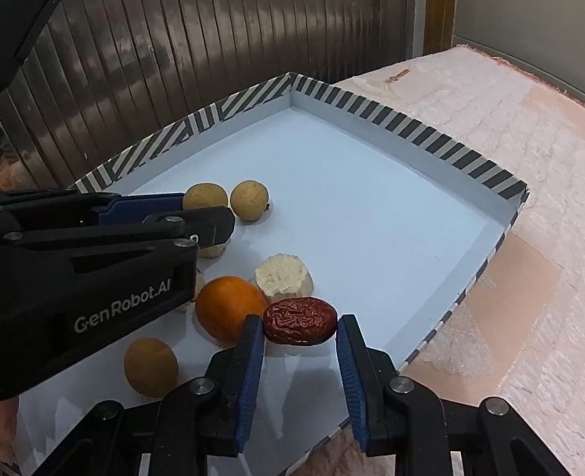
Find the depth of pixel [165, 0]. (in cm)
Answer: 27.1 centimeters.
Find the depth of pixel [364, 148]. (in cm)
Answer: 23.6 centimeters.
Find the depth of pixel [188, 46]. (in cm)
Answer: 32.9 centimeters.
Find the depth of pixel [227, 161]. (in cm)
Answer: 24.0 centimeters.
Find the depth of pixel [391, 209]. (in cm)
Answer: 19.4 centimeters.
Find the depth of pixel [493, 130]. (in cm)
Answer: 25.6 centimeters.
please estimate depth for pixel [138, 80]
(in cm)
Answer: 31.5 centimeters.
